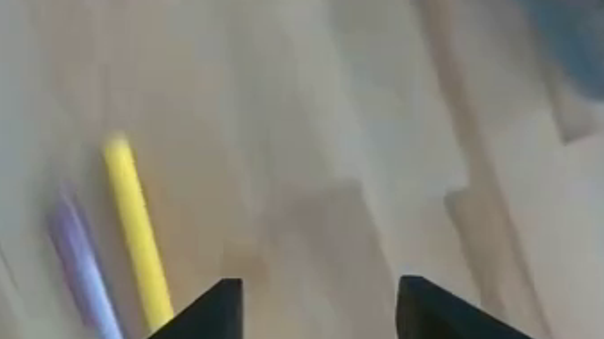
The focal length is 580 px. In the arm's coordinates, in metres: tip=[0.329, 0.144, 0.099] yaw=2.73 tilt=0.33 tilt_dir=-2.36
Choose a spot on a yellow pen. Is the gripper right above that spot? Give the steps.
Yellow pen: at (134, 227)
Going straight down, the gripper lands at: (268, 246)
Error right in the image ≈ -0.048 m
Error up in the image ≈ 0.008 m
Image right, in the arm's axes = (cos(yaw), sin(yaw)) = (cos(2.73), sin(2.73)) = (-0.916, 0.400)
Image up, in the arm's axes = (-sin(yaw), cos(yaw)) = (-0.400, -0.916)
Move = error right × image right + error up × image up = -0.048 × (-0.916, 0.400) + 0.008 × (-0.400, -0.916) = (0.041, -0.027) m
Target = tip + move = (0.329, 0.144) + (0.041, -0.027) = (0.370, 0.117) m
Length of the move = √(0.041² + (-0.027)²) = 0.049 m
Lined up (within 0.02 m)? 0.049 ≥ 0.02, so no
